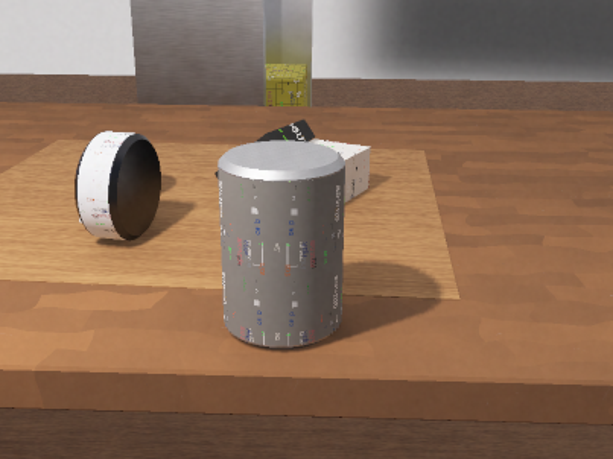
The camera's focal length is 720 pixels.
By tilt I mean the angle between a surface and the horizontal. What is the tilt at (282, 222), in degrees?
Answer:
90 deg
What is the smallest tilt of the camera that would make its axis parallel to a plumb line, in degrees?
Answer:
69 deg
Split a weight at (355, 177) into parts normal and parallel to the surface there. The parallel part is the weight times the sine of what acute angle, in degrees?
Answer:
90 deg
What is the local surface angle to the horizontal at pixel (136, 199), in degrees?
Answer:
90 deg
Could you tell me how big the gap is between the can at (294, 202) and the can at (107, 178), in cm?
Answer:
12.6 centimeters
